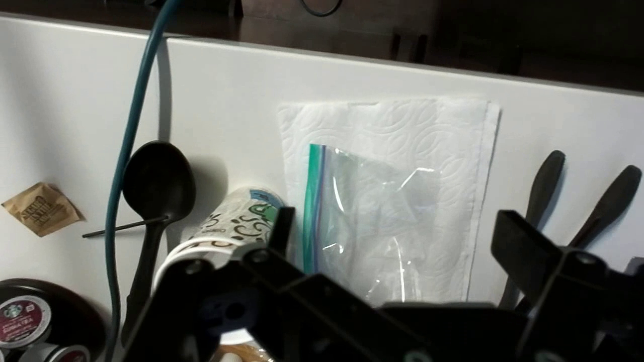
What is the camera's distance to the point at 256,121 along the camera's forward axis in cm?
32.9

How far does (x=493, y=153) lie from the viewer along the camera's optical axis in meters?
0.332

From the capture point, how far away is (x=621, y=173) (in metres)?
0.332

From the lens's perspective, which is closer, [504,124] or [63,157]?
[504,124]

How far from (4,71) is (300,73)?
0.844 feet

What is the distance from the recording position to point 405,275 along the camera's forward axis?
0.391 meters

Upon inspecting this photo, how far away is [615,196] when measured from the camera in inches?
13.02

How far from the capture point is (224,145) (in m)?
0.340

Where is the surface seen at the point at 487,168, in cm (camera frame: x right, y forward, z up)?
(14.7, 33.6, 1.2)

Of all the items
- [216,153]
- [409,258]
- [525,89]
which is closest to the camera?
[525,89]

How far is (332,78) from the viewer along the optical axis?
12.18 inches

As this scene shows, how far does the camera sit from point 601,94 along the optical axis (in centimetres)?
30.5

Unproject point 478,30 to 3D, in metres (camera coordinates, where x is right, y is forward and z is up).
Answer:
(0.450, 1.082, 0.444)

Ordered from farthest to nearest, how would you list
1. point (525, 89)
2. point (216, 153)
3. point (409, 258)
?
1. point (409, 258)
2. point (216, 153)
3. point (525, 89)

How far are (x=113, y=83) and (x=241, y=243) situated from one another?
19.1 centimetres

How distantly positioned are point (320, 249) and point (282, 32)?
873 millimetres

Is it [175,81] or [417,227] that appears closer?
[175,81]

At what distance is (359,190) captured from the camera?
35.1 centimetres

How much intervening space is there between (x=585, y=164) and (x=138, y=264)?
0.433 m

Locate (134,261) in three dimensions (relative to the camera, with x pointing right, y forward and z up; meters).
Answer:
(-0.208, 0.404, -0.086)

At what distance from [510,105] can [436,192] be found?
9.8cm

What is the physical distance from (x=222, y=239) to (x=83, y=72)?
0.666 feet
